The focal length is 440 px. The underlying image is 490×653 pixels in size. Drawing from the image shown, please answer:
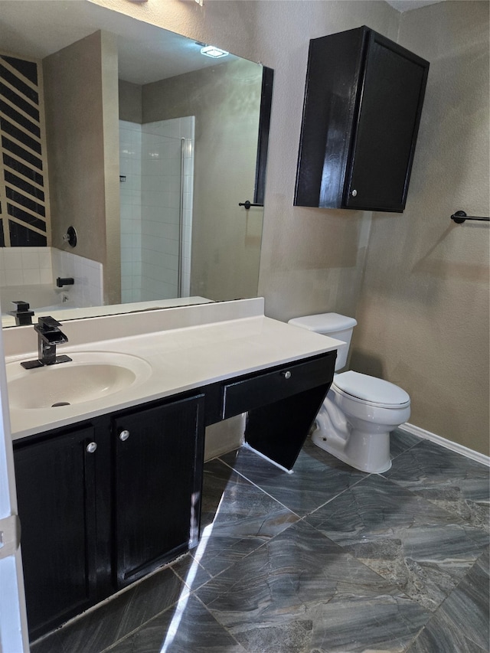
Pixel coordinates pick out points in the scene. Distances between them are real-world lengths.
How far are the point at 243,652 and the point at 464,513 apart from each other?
1293mm

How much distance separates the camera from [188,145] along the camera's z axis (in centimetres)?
185

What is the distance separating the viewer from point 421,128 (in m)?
2.55

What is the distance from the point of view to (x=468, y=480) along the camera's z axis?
2367mm

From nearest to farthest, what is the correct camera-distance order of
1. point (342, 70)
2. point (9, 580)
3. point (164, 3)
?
point (9, 580), point (164, 3), point (342, 70)

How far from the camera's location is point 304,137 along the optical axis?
2182mm

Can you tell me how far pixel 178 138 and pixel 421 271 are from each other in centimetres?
167

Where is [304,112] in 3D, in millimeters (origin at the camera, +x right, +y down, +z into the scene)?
(294, -1058, 2158)

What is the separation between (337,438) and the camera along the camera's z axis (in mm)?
2531

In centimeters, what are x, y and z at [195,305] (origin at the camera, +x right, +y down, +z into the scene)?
(-23, -10, 202)

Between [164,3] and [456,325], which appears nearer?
[164,3]

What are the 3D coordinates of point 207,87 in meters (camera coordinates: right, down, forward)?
(-0.16, -1.01, 1.85)

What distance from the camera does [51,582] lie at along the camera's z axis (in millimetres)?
1269

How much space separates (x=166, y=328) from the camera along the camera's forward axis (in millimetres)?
1923

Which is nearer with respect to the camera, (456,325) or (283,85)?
(283,85)

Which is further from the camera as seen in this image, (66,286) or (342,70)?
(342,70)

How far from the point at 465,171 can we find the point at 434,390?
4.23 ft

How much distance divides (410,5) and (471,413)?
235 centimetres

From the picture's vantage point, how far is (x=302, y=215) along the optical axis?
7.80 ft

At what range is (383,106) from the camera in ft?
6.98

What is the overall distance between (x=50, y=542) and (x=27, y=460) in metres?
0.29

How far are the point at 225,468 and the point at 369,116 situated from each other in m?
1.89

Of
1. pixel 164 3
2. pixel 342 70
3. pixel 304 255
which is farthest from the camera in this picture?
pixel 304 255
